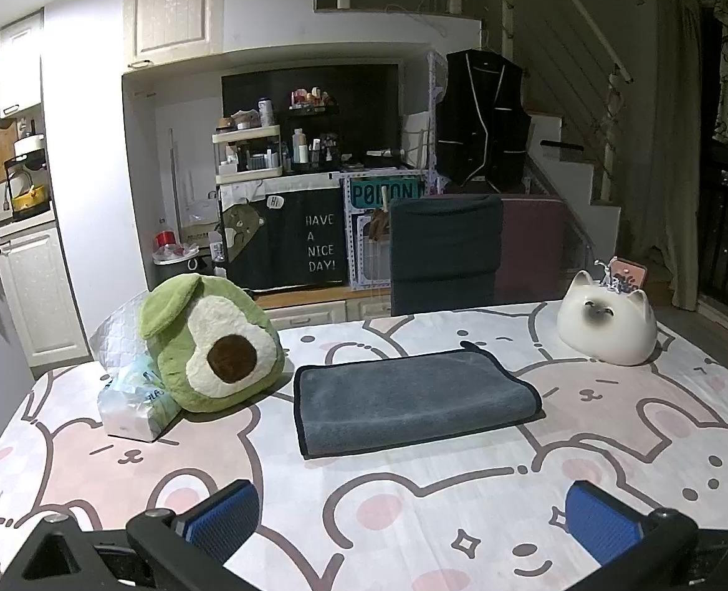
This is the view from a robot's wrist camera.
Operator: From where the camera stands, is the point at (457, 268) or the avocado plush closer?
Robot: Of the point at (457, 268) and the avocado plush, nearest the camera position is the avocado plush.
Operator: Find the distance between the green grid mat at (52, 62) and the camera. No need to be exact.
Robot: I can't answer that: there isn't a green grid mat in the photo.
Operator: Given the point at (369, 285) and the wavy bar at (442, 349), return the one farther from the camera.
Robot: There isn't a wavy bar in this view.
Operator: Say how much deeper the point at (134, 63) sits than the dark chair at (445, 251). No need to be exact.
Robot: How much farther the point at (134, 63) is than the dark chair at (445, 251) from the camera: 12 in.
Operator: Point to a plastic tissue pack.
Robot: (129, 401)
